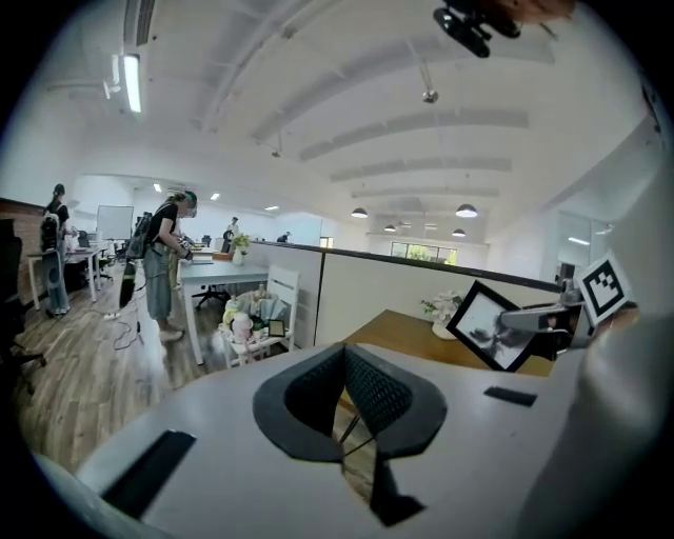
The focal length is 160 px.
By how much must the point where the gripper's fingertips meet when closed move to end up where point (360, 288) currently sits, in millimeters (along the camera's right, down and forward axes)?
(109, 95, 820)

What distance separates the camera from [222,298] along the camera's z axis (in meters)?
2.13

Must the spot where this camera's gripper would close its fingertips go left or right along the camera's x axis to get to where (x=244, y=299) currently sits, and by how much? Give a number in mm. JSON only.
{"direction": "left", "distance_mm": 664}

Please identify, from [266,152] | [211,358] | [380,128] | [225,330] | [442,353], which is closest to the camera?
[442,353]

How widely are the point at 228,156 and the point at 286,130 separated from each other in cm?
151.1

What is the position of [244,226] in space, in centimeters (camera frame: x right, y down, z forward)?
(-303.7, -117.9, 450.7)

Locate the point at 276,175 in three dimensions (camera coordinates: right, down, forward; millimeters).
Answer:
(-1843, -2542, 4010)

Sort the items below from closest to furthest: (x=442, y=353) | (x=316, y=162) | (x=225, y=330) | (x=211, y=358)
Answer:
(x=442, y=353) < (x=225, y=330) < (x=211, y=358) < (x=316, y=162)

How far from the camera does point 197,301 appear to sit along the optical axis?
185.4cm

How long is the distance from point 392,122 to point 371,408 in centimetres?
387.3

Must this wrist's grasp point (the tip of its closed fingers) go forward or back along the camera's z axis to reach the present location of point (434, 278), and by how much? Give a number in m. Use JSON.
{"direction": "forward", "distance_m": 0.586}

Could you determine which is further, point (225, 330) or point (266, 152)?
point (266, 152)

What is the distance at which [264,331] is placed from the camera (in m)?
0.93

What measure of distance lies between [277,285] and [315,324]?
0.41 metres

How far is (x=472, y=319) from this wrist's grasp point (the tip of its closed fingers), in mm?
261

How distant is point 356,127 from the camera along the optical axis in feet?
8.99

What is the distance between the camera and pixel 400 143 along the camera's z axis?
116.91 inches

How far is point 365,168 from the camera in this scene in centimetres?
419.7

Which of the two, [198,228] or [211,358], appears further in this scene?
[198,228]

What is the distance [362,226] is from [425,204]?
2534 millimetres

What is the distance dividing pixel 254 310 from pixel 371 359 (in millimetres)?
1080

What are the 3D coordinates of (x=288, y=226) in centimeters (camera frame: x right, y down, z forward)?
(-182.3, -128.5, 523.9)

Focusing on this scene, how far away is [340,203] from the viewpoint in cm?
564.8

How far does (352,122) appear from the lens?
2592 millimetres

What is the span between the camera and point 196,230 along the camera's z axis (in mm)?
3681

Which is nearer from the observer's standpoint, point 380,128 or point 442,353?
point 442,353

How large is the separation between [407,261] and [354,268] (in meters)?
0.31
